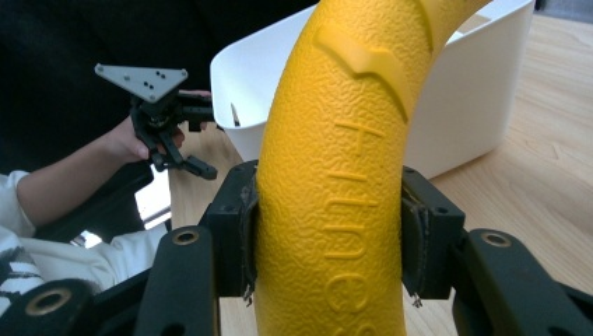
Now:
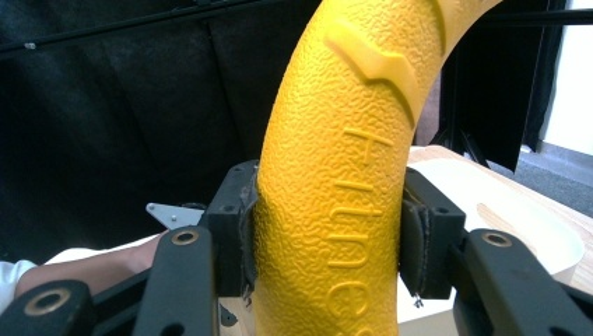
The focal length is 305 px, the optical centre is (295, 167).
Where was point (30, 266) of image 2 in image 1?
[23, 175]
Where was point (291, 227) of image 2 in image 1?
moved
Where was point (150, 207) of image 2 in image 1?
[99, 69]
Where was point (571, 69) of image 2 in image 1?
out of view
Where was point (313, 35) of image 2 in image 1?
moved
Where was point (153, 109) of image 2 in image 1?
[116, 27]
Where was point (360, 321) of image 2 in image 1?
moved
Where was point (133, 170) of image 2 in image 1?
[117, 98]
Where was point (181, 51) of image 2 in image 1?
out of view
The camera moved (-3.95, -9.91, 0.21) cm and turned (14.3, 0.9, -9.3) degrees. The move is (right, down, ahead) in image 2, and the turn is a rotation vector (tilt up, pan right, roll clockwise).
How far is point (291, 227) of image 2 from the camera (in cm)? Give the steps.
In image 1: it moved, so can't triangulate
Depth by eye ≈ 7.6 cm
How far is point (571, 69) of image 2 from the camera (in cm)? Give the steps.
In image 1: out of view, so can't triangulate
Depth by eye ≈ 142.1 cm
